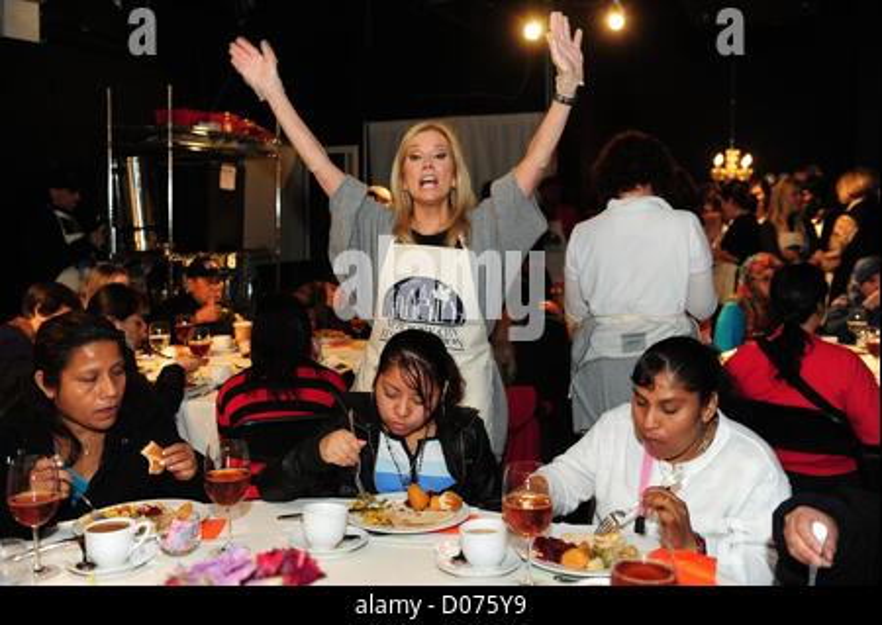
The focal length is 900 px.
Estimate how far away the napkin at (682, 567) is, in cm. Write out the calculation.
Opposite edges: (648, 558), (716, 563)
Actual size across the line of sight ~ 9.6 cm
Apparent size = sqrt((716 - 648)**2 + (563 - 558)**2) = 68 px
Depth = focal length * actual size / apparent size = 900 * 9.6 / 68 = 127.1 cm
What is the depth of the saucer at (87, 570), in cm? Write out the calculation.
Opposite edges: (69, 572), (159, 550)
Actual size across the line of sight ~ 15.3 cm
Apparent size = sqrt((159 - 69)**2 + (572 - 550)**2) = 93 px
Depth = focal length * actual size / apparent size = 900 * 15.3 / 93 = 148.1 cm
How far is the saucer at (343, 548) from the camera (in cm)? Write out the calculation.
Opposite edges: (290, 542), (369, 540)
Actual size across the line of sight ~ 14.0 cm
Apparent size = sqrt((369 - 290)**2 + (542 - 540)**2) = 79 px
Depth = focal length * actual size / apparent size = 900 * 14.0 / 79 = 159.5 cm
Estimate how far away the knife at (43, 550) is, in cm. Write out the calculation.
Opposite edges: (9, 559), (68, 539)
Actual size across the line of sight ~ 11.2 cm
Apparent size = sqrt((68 - 9)**2 + (559 - 539)**2) = 62 px
Depth = focal length * actual size / apparent size = 900 * 11.2 / 62 = 162.6 cm
